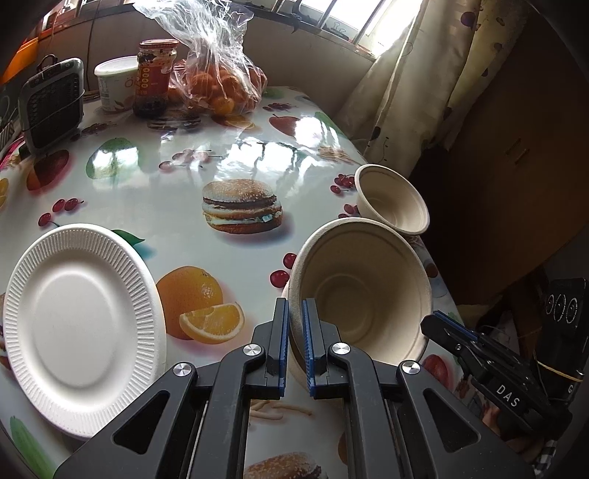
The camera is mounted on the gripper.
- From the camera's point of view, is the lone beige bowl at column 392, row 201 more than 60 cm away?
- Nope.
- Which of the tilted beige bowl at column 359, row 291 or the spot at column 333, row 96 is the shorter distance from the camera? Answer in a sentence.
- The closer one is the tilted beige bowl at column 359, row 291.
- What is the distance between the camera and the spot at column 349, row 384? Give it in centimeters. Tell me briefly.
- Roughly 6.3 cm from the viewpoint.
